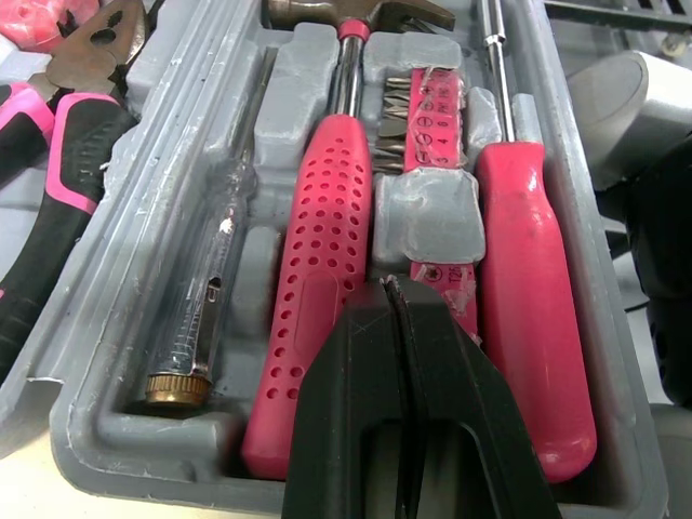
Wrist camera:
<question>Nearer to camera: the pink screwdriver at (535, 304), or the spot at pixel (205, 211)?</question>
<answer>Between the pink screwdriver at (535, 304) and the spot at pixel (205, 211), the one closer to the camera is the pink screwdriver at (535, 304).</answer>
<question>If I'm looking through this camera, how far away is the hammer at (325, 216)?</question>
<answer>From the viewpoint of this photo, the hammer at (325, 216) is 10.3 cm away.</answer>
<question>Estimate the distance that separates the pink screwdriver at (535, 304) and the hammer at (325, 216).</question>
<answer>The hammer at (325, 216) lies at a distance from the pink screwdriver at (535, 304) of about 5.1 cm.</answer>
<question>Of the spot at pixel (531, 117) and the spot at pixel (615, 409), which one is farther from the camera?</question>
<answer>Between the spot at pixel (615, 409) and the spot at pixel (531, 117), the one lying at greater depth is the spot at pixel (531, 117).</answer>
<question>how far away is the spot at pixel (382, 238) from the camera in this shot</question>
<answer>The spot at pixel (382, 238) appears at a camera distance of 10.6 cm.</answer>
